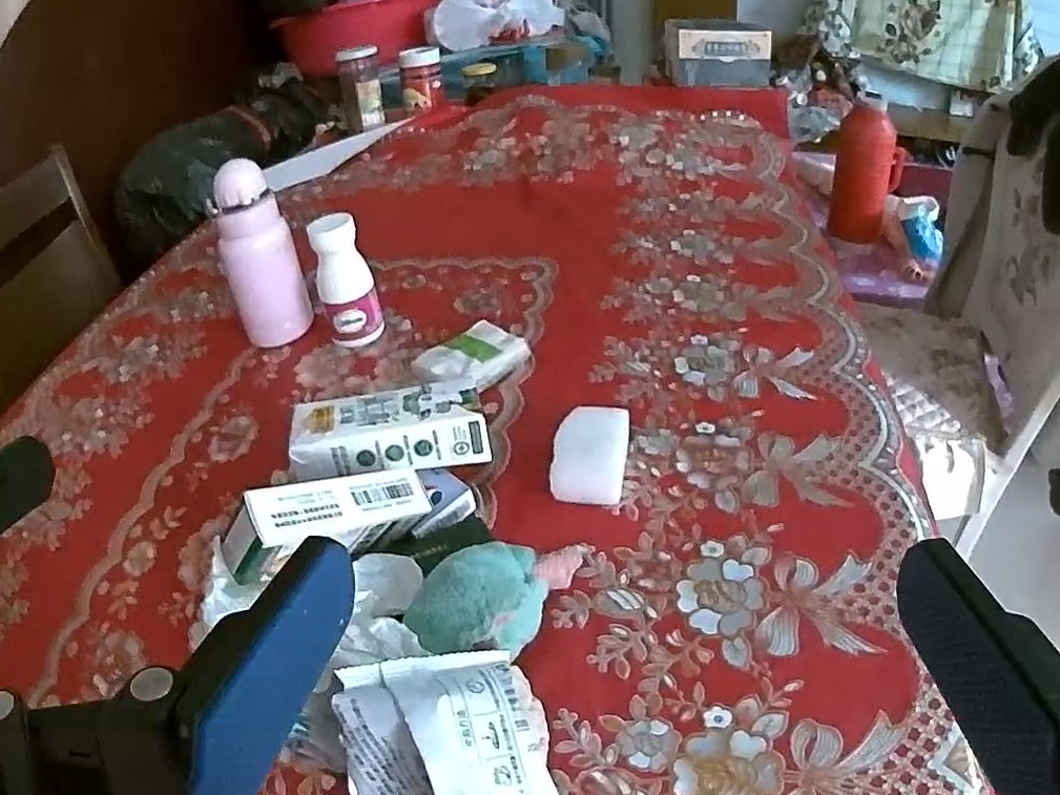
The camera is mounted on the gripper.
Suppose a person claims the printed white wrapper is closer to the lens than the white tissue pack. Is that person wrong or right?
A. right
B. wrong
A.
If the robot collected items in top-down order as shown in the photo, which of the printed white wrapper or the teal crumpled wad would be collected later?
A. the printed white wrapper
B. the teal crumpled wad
A.
